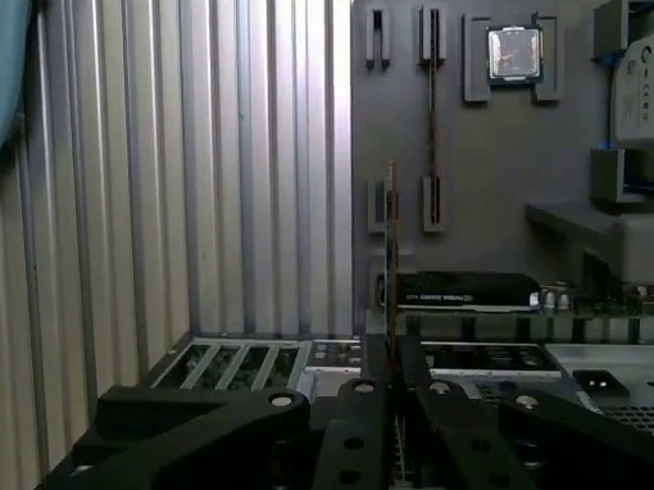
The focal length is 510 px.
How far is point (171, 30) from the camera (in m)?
0.342
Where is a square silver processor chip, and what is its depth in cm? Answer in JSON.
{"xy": [514, 46], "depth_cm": 32.0}
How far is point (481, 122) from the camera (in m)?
0.337
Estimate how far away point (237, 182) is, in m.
0.350
